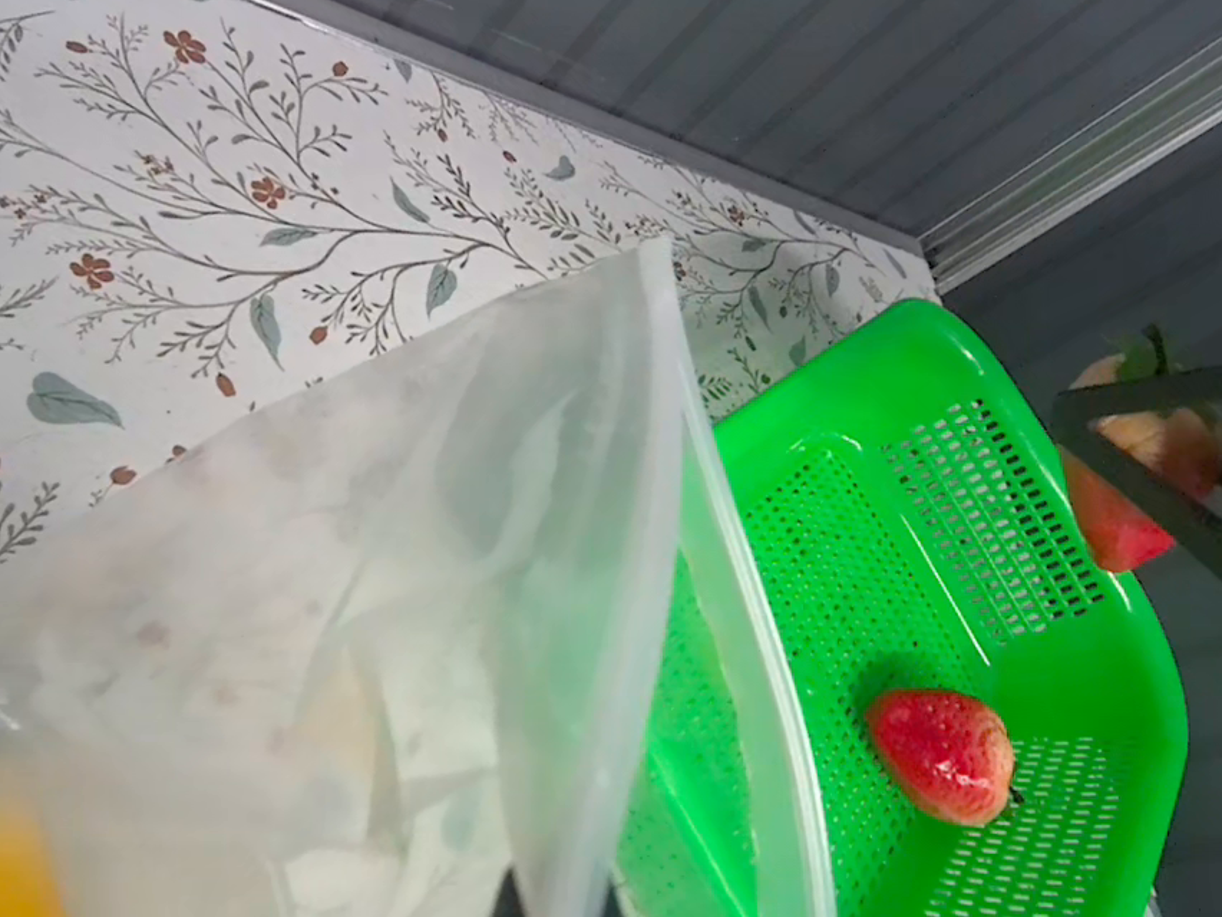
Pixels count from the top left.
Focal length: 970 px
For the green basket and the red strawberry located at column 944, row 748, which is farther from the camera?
green basket

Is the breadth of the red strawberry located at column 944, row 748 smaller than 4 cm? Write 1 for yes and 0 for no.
0

